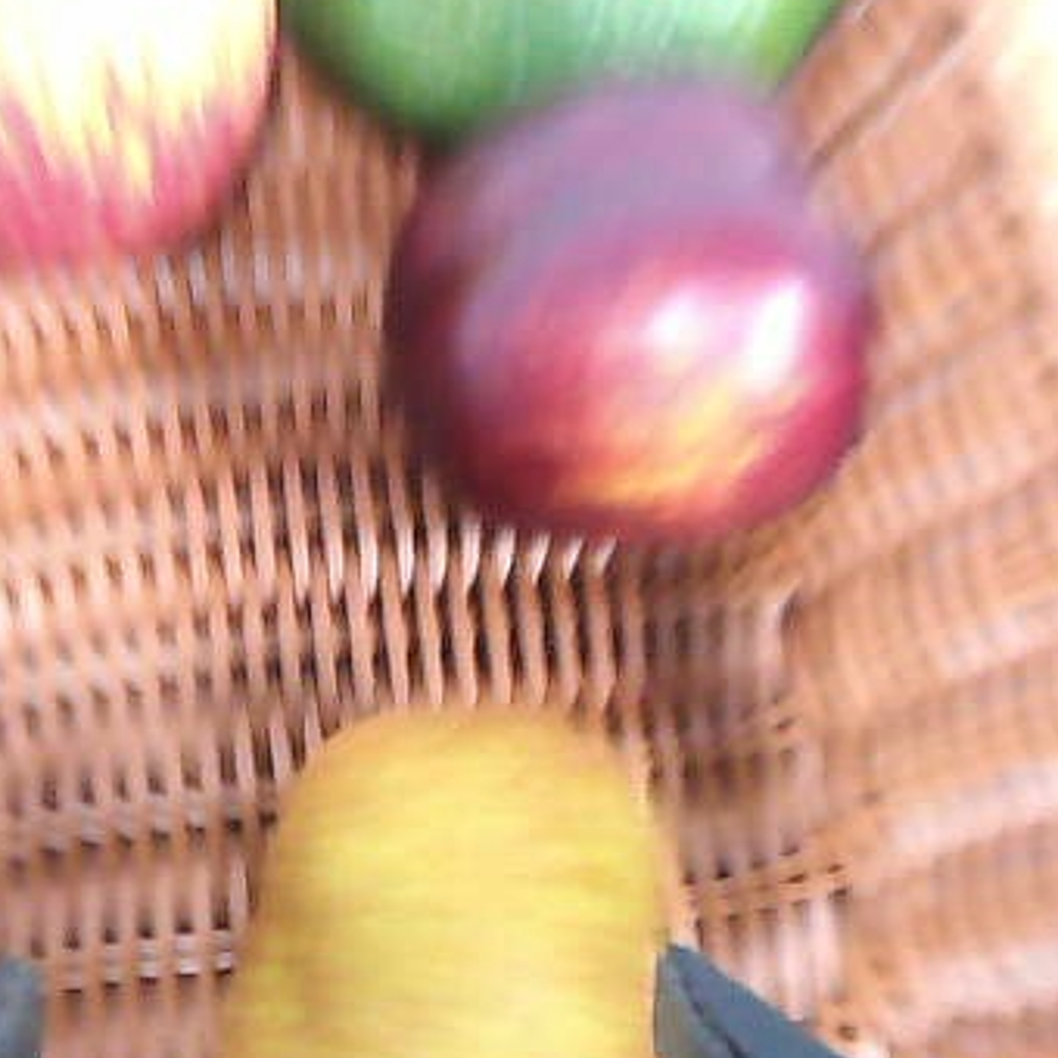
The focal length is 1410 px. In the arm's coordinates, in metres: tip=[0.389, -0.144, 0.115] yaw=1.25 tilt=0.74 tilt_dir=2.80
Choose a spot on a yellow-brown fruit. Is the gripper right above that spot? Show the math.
Yellow-brown fruit: at (440, 997)
Where the gripper would land: (357, 1047)
Offset right in the picture ≈ 0.010 m
Offset up in the picture ≈ 0.005 m
Picture right, in the arm's axes = (cos(yaw), sin(yaw)) = (cos(1.25), sin(1.25)) = (0.315, 0.949)
Picture up, in the arm's axes = (-sin(yaw), cos(yaw)) = (-0.949, 0.315)
Move = offset right * picture right + offset up * picture up = 0.010 * (0.315, 0.949) + 0.005 * (-0.949, 0.315) = (-0.002, 0.011) m
Goal = tip + move = (0.389, -0.144) + (-0.002, 0.011) = (0.387, -0.133) m
Distance to move = sqrt((-0.002)^2 + 0.011^2) = 0.011 m
Lined up (within 0.02 m)? 0.011 < 0.02, so yes
